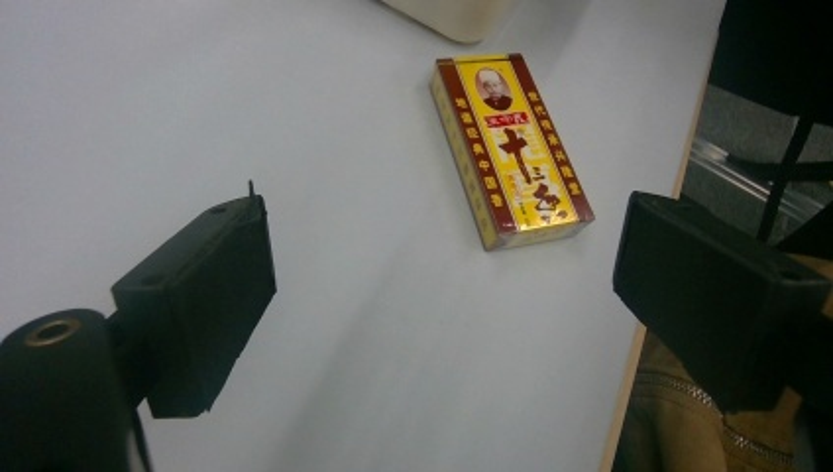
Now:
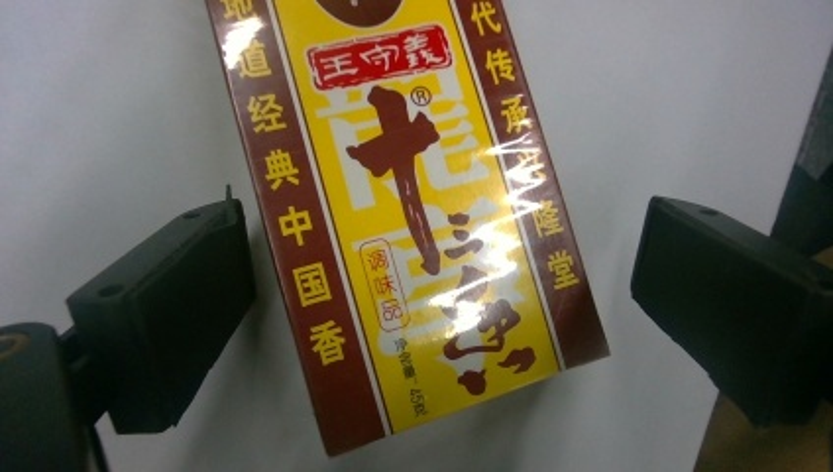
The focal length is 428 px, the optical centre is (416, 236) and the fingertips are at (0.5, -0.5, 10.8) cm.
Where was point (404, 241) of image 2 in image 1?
[519, 173]
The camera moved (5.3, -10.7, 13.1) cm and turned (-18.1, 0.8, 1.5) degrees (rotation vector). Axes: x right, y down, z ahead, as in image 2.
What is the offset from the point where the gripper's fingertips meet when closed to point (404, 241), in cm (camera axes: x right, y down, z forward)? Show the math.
Match in image 1: (519, 173)
Lens distortion: small
Without the rotation = (519, 173) rotated by (18.1, -0.8, -1.5) degrees = (519, 20)
Shift in y = 20 - 241 = -221 px
Pixels from centre = 20 - 236 = -216 px
Depth = (focal length * move down - pixels from centre * move ahead) / shift = (428 * (-10.7) - (-216) * 13.1) / (-221) = (-4579.6 - (-2829.6)) / (-221) = -1750 / (-221) = 7.9 cm
Right of the camera = (x - centre x) * depth / focal length = (404 - 416) * 7.9 / 428 = -0.2 cm
Down from the camera = (y - centre y) * depth / focal length = (241 - 236) * 7.9 / 428 = 0.1 cm
From the fingertips = (right, down, depth) - fingertips = (-0.2, 0.1, 7.9) - (0.5, -0.5, 10.8) = (-0.7, 0.6, -2.9) cm
Between the fingers? maybe
